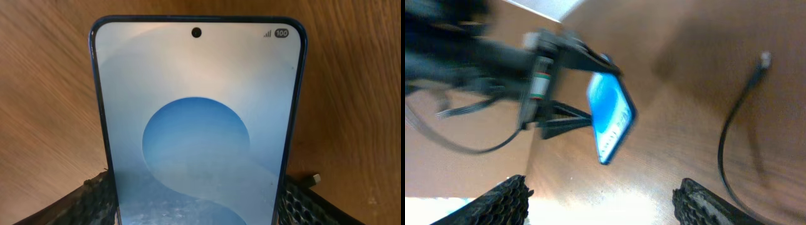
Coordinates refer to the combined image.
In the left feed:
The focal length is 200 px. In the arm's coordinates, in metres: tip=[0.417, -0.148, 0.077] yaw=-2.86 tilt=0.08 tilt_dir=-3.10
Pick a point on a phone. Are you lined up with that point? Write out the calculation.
Phone: at (197, 118)
Going straight down, the gripper lands at: (198, 184)
Gap right in the image ≈ -0.001 m
Gap up in the image ≈ 0.037 m
Image right, in the arm's axes = (cos(yaw), sin(yaw)) = (cos(-2.86), sin(-2.86)) = (-0.961, -0.278)
Image up, in the arm's axes = (-sin(yaw), cos(yaw)) = (0.278, -0.961)
Move = gap right × image right + gap up × image up = -0.001 × (-0.961, -0.278) + 0.037 × (0.278, -0.961) = (0.011, -0.035) m
Goal = tip + move = (0.417, -0.148) + (0.011, -0.035) = (0.428, -0.183) m
Length of the move = √(0.011² + (-0.035)²) = 0.037 m
Lined up (within 0.02 m)? 0.037 ≥ 0.02, so no
